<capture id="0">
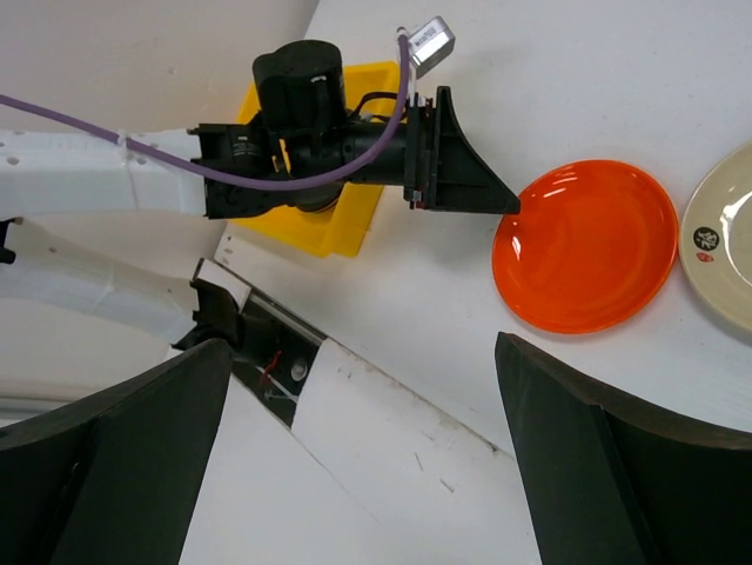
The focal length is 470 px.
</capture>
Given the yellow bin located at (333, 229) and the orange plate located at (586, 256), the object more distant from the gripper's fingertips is the yellow bin.
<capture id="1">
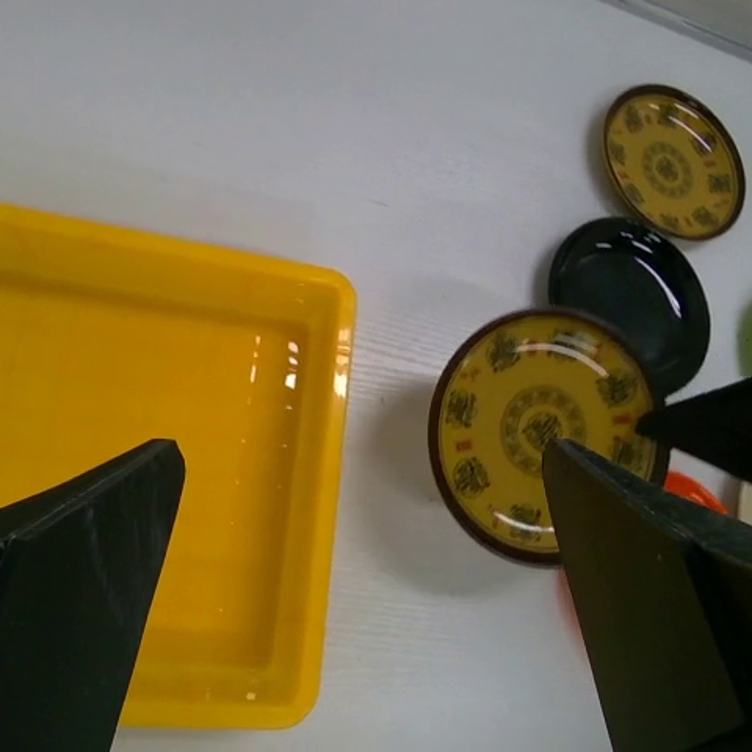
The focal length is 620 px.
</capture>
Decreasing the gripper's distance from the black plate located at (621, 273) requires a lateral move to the right.
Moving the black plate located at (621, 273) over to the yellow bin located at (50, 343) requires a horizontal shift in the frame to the left.
